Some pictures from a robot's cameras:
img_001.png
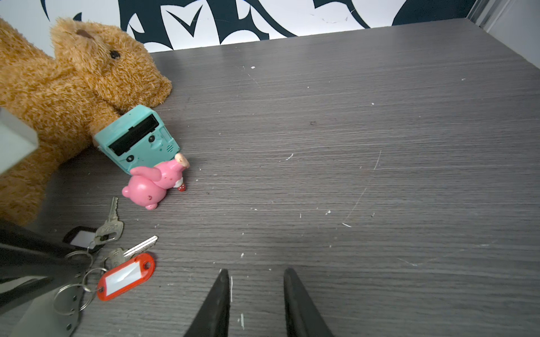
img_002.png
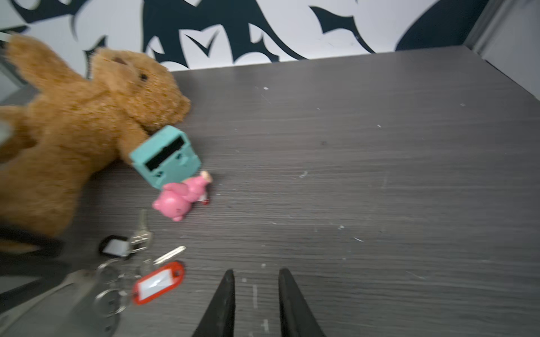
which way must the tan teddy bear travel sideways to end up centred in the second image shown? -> Right.
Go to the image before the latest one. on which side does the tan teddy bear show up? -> Left.
